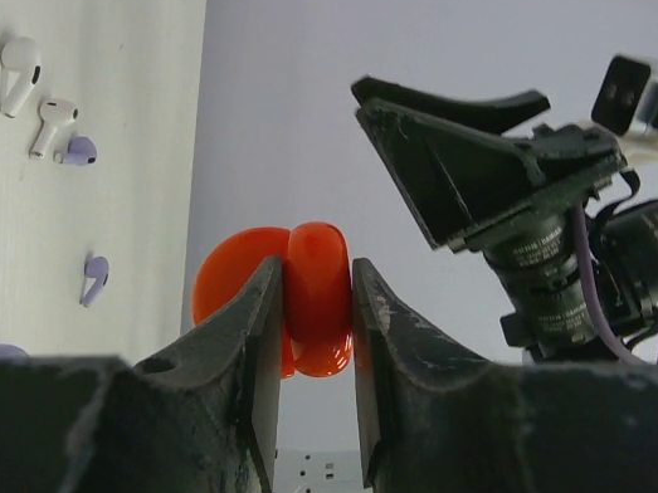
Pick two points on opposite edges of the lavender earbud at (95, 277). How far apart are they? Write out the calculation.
Real size ~ 2.8 cm
Edge pixels: (93, 300), (98, 257)
Size in pixels = sqrt((98 - 93)**2 + (300 - 257)**2) = 43 px
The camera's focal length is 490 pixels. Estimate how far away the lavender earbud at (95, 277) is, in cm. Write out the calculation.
Depth = focal length * real size / size in pixels = 490 * 2.8 / 43 = 31.9 cm
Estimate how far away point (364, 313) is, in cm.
10.3
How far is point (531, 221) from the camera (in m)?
0.26
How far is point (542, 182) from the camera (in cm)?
24.2
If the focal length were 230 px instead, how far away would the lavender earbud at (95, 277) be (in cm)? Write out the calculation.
Depth = focal length * real size / size in pixels = 230 * 2.8 / 43 = 15.0 cm
